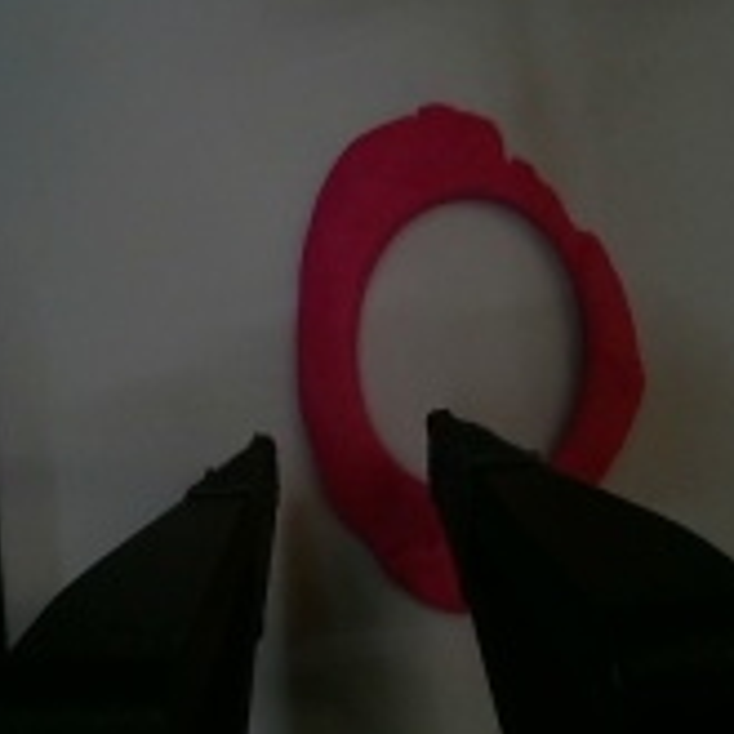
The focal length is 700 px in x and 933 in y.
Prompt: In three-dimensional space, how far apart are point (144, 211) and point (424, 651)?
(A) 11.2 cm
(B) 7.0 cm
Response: (A)

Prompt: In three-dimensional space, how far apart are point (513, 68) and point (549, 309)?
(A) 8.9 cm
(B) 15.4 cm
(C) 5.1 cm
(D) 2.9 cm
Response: (C)

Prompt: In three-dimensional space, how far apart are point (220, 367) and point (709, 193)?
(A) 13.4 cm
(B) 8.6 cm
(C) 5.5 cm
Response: (A)

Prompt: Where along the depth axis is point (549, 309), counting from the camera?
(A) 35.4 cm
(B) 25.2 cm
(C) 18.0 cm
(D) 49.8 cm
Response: (C)

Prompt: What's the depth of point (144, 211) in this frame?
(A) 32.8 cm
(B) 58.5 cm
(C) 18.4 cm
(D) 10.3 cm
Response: (C)

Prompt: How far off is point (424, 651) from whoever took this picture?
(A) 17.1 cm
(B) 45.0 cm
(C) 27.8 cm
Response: (A)

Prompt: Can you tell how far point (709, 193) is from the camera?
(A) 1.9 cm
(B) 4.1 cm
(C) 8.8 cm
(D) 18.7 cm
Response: (D)

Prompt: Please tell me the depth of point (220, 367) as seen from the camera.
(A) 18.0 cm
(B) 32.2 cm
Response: (A)

